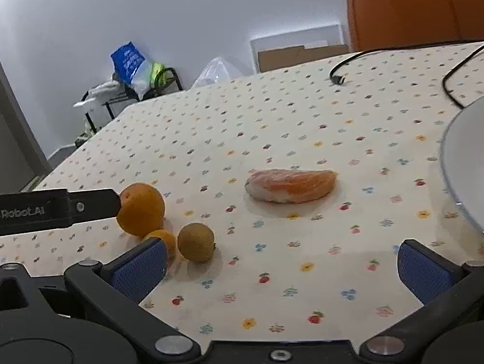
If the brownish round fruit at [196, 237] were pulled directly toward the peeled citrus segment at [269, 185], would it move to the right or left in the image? right
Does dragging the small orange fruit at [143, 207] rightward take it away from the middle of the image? no
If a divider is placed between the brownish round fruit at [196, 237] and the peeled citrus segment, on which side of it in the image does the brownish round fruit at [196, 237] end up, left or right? left
